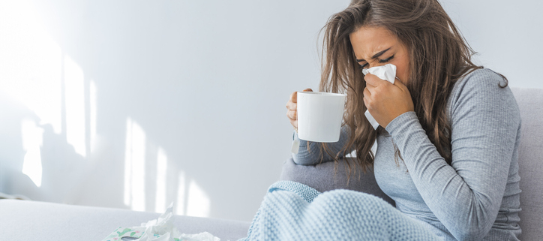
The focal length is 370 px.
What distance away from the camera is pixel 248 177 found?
1.70 metres

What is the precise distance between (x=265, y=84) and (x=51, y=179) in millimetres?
1249

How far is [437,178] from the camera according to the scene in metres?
0.68

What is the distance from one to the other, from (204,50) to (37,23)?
2.87 ft

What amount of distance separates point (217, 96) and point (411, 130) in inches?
42.0

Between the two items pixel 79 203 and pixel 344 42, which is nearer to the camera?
pixel 344 42

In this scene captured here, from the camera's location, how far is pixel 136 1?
168 cm

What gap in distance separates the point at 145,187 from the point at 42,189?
597 mm

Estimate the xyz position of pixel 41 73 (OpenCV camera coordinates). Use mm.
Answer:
(-1137, -230, 1838)

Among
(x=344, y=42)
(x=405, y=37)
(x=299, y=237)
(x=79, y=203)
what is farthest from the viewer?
(x=79, y=203)

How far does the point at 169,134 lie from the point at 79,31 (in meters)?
0.65

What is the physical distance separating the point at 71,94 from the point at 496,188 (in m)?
1.82

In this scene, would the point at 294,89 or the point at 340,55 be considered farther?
the point at 294,89

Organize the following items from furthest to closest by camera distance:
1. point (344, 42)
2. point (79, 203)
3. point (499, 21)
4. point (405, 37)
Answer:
point (79, 203) > point (499, 21) > point (344, 42) > point (405, 37)

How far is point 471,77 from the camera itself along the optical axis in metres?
0.75

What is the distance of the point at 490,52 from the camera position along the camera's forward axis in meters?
1.26

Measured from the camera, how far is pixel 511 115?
2.30ft

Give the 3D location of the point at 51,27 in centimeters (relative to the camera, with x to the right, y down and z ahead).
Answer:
(-106, -45, 179)

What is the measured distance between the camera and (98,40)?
68.7 inches

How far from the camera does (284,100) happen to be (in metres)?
1.59

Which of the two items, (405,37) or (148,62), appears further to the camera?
(148,62)

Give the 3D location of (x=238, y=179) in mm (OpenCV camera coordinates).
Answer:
(-150, 273, 1711)

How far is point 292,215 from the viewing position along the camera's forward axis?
1.64 ft
